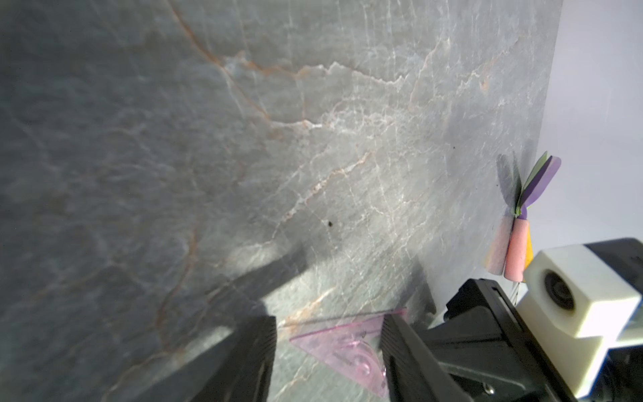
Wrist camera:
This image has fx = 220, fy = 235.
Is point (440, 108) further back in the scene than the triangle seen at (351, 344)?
Yep

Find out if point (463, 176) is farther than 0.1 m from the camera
Yep

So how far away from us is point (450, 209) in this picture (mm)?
202 mm

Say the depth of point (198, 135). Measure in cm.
7.0 cm

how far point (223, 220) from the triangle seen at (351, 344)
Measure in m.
0.111 m

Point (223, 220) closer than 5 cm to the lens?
Nope

